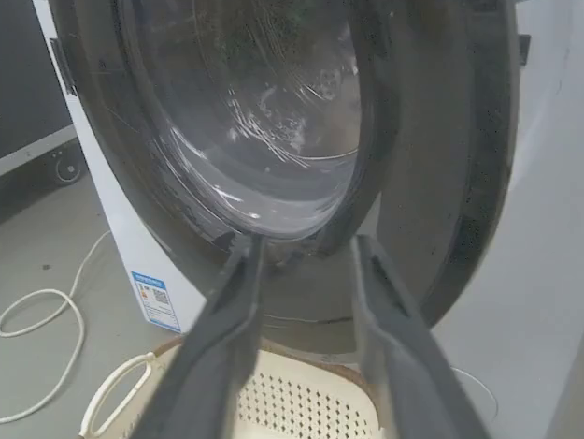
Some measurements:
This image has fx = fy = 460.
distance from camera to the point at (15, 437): 65.5 centimetres
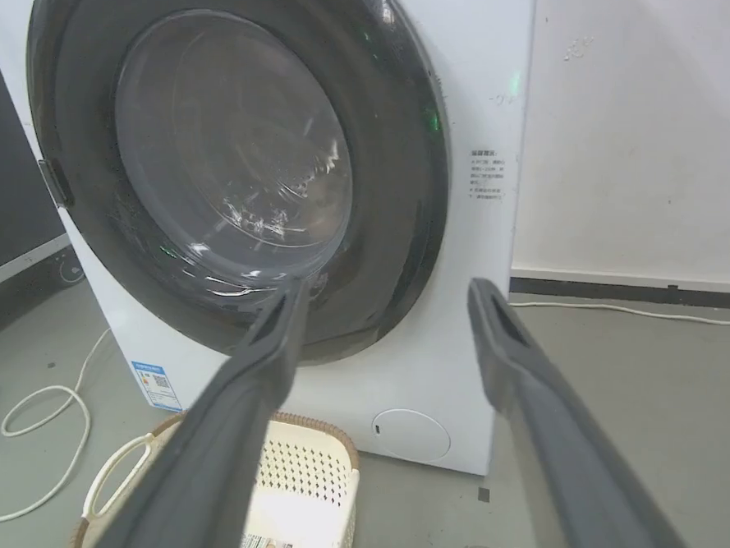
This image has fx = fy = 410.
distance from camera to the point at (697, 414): 65.7 centimetres
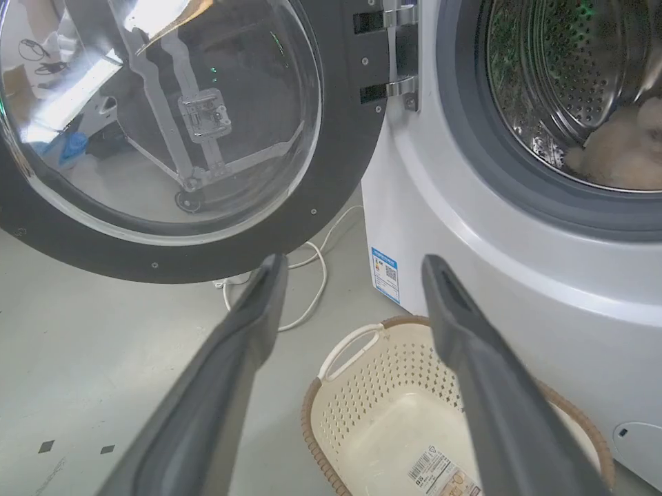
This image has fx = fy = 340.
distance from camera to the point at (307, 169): 41.4 centimetres
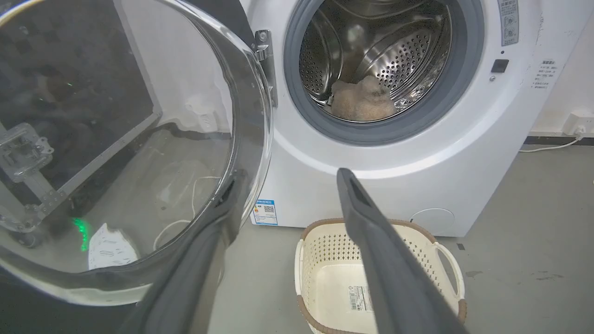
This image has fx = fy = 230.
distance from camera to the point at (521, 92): 37.6 centimetres
